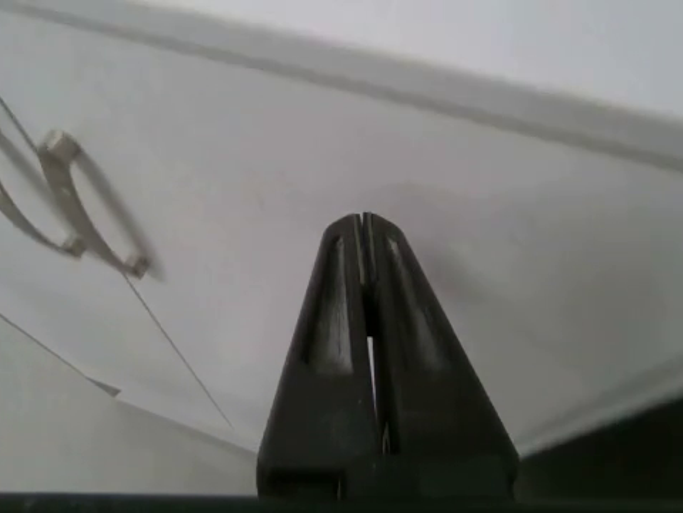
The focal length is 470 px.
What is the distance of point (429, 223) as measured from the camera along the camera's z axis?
0.580 feet

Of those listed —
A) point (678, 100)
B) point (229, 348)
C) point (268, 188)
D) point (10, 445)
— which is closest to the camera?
point (678, 100)

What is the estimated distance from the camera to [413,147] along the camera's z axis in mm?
151

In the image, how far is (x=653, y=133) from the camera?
124mm

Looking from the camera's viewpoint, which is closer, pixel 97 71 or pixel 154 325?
pixel 97 71

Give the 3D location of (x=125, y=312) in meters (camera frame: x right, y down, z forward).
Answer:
(-0.177, 0.046, 0.381)

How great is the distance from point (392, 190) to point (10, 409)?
3.454ft

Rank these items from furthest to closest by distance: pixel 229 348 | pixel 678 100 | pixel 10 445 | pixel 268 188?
pixel 10 445 > pixel 229 348 > pixel 268 188 > pixel 678 100

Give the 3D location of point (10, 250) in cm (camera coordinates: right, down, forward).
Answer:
(-24.0, -0.5, 33.2)

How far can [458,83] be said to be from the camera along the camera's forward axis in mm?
128

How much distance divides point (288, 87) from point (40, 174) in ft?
0.49

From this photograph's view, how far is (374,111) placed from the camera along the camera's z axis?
0.14 meters

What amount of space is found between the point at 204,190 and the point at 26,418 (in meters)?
0.97

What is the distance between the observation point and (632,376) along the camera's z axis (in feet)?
0.71

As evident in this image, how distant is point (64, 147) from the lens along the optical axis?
18.9 cm

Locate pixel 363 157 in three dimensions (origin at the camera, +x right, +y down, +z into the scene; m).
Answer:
(0.008, -0.034, 0.160)

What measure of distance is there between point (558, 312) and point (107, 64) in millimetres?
190

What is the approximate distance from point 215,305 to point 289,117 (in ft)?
0.57

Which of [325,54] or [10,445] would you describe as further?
[10,445]

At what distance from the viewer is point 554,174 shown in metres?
0.14

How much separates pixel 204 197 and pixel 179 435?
834 millimetres

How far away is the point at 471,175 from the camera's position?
0.504 ft

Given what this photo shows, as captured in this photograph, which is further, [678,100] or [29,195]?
[29,195]
